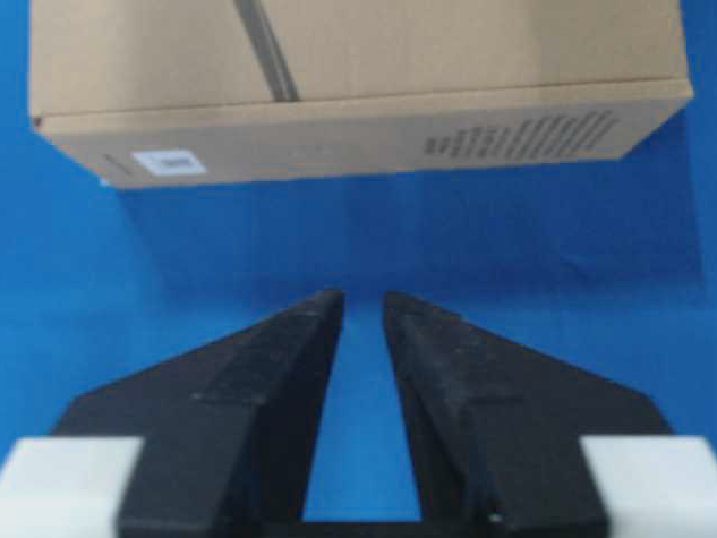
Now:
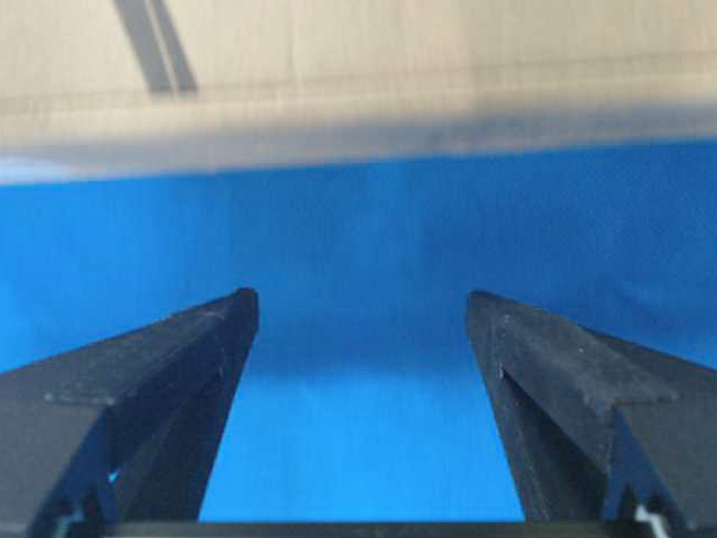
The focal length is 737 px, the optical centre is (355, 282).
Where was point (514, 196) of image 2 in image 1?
[492, 196]
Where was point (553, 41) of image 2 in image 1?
[495, 72]
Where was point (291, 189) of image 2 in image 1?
[343, 193]
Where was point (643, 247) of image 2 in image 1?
[582, 229]
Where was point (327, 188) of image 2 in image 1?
[367, 192]
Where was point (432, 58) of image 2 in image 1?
[428, 82]
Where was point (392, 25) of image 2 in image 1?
[406, 65]
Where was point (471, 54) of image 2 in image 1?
[450, 79]
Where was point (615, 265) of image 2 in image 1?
[563, 242]
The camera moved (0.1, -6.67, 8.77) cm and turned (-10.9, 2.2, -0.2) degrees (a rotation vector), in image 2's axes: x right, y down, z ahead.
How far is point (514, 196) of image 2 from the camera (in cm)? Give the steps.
Match in image 1: (492, 196)
Lens distortion: small
Corrected for the turn = (492, 196) rotated by (10.9, -2.2, 0.2) degrees = (468, 50)
Parallax in y = 50 - 196 = -146 px
Pixels from centre = 50 - 282 = -232 px
Depth = (focal length × move down - pixels from centre × move ahead) / parallax = (737 × (-6.67) - (-232) × 8.77) / (-146) = (-4915.79 - (-2034.64)) / (-146) = -2881.15 / (-146) = 19.7 cm
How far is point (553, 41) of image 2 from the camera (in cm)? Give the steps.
Match in image 1: (495, 72)
Lens distortion: small
Corrected for the turn = (495, 72) rotated by (10.9, -2.2, 0.2) degrees = (476, -88)
Parallax in y = -88 - 41 = -129 px
Pixels from centre = -88 - 282 = -370 px
Depth = (focal length × move down - pixels from centre × move ahead) / parallax = (737 × (-6.67) - (-370) × 8.77) / (-129) = (-4915.79 - (-3244.9)) / (-129) = -1670.89 / (-129) = 13.0 cm
